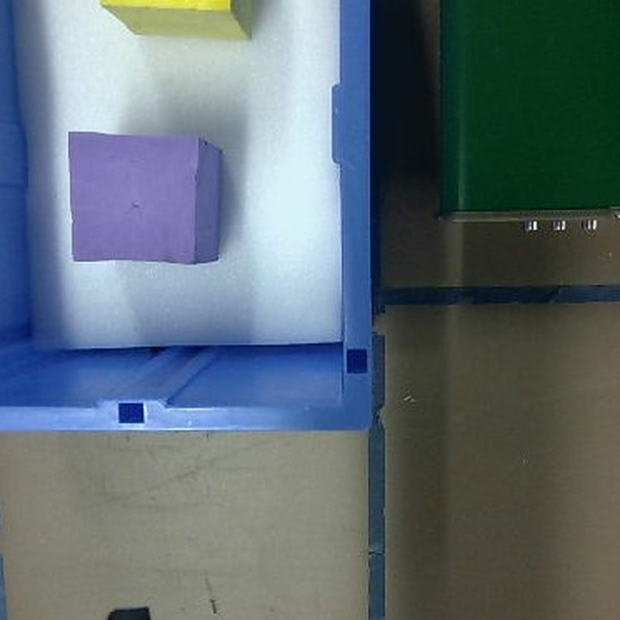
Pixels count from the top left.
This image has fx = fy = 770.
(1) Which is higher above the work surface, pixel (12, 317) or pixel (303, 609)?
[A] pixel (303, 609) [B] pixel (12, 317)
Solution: B
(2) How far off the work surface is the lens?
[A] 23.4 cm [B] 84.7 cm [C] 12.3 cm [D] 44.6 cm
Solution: D
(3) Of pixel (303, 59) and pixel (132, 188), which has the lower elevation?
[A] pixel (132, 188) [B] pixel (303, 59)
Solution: B
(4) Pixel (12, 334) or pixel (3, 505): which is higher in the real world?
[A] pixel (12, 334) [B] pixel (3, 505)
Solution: A
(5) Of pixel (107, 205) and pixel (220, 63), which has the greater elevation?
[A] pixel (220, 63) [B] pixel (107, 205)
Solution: B
